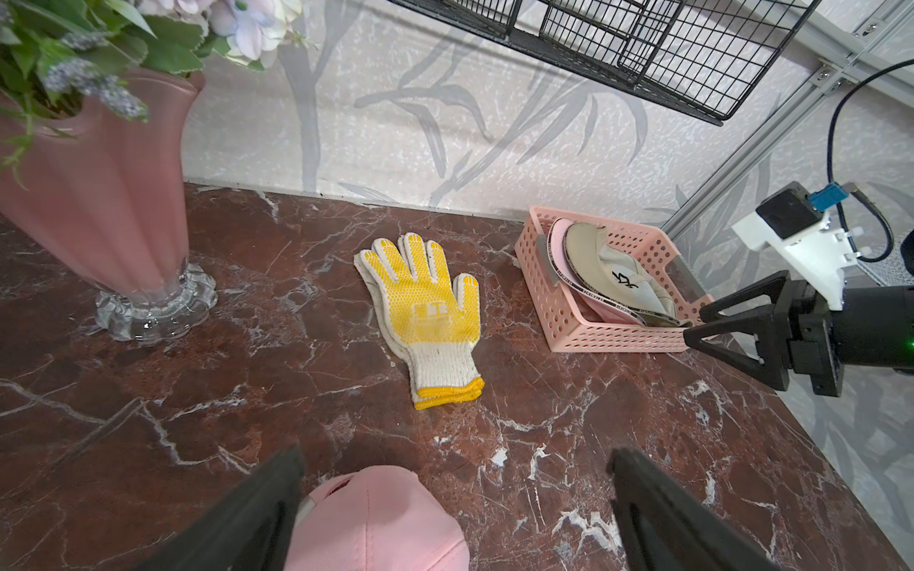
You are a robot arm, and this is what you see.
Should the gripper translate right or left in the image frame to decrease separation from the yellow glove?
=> Left
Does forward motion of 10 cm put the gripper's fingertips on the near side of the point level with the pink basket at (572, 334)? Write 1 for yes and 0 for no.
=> 1
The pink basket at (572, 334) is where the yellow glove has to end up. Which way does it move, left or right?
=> Right
